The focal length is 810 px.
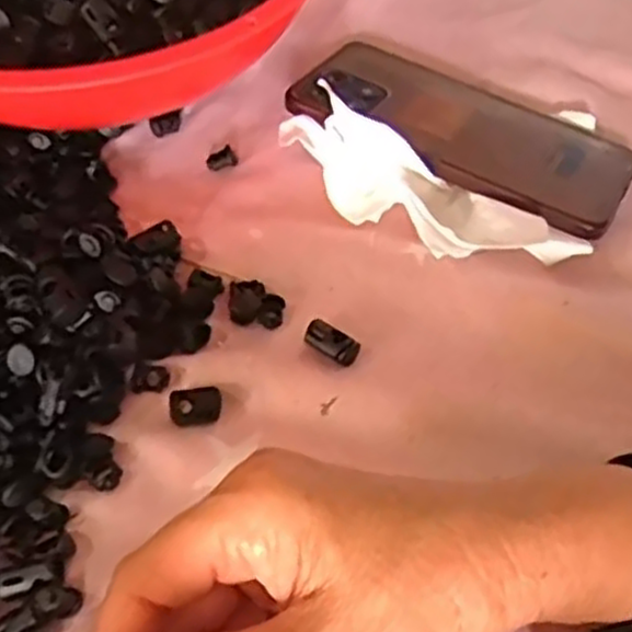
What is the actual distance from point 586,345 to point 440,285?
67 mm

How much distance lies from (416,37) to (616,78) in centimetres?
11.1

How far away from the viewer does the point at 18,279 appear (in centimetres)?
32.0

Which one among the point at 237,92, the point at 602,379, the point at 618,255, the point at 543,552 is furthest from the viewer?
the point at 237,92

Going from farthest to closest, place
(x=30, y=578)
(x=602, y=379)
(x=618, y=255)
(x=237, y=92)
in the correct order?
1. (x=237, y=92)
2. (x=618, y=255)
3. (x=602, y=379)
4. (x=30, y=578)

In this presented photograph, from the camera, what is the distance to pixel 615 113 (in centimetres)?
41.1

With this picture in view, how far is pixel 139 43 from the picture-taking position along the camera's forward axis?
36.1 centimetres

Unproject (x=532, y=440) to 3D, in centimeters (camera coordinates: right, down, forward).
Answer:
(8.6, 4.9, 31.5)

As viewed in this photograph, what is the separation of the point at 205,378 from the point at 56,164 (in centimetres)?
13.1

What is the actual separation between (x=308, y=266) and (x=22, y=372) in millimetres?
124

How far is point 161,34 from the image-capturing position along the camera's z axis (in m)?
0.362

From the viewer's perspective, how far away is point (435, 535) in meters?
0.221

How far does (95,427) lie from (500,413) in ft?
0.521

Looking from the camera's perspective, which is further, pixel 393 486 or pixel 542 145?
pixel 542 145

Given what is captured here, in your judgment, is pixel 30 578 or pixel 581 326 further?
pixel 581 326

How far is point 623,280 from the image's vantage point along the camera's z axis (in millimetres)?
357

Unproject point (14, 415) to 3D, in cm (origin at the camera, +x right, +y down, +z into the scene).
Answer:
(-10.8, 3.6, 30.6)

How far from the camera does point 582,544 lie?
0.225m

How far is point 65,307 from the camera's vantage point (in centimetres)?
31.3

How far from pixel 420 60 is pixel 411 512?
0.282 meters

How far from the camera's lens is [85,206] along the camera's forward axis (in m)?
0.373

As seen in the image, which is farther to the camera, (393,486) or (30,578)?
(30,578)

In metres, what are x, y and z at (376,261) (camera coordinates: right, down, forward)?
(0.027, -0.024, 0.358)
